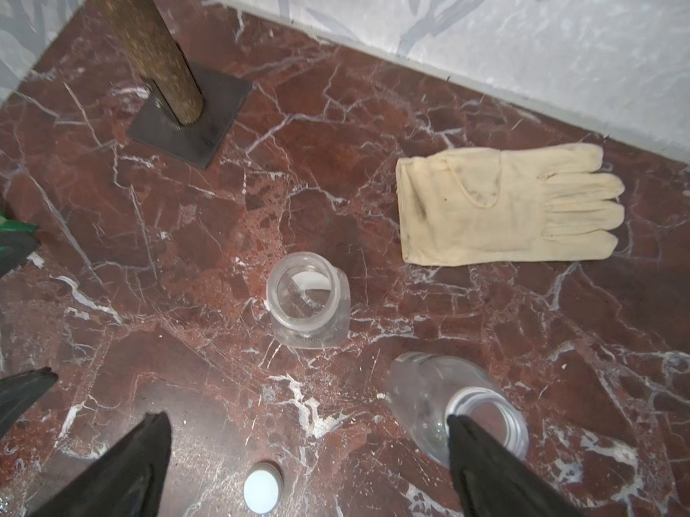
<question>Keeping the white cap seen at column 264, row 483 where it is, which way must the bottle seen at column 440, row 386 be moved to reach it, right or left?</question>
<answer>left</answer>
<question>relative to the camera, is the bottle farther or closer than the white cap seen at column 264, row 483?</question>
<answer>closer</answer>
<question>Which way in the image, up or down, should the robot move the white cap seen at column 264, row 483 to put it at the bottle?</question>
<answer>up</answer>
